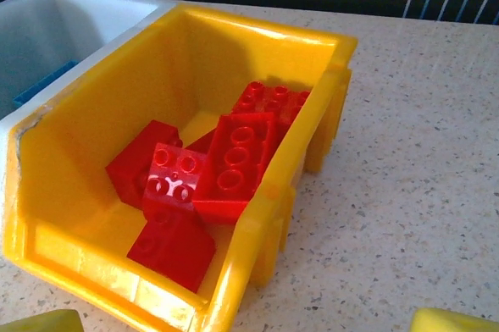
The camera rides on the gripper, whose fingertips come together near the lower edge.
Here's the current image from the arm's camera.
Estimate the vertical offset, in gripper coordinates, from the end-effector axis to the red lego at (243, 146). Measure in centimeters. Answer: 2.1 cm up
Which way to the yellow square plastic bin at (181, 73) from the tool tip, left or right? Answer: left
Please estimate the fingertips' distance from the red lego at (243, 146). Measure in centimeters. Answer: 10.5 cm
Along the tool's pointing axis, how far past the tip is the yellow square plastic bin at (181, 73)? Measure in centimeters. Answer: 17.5 cm
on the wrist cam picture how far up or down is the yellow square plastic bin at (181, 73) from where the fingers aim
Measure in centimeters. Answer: 5.2 cm up
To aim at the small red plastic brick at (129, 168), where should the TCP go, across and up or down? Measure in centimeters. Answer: 6.5 cm to the left; 0.6 cm up
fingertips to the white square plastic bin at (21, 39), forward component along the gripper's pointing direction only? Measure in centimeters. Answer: 20.4 cm
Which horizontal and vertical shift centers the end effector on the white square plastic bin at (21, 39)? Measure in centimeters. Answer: 16.5 cm to the left; 7.4 cm up
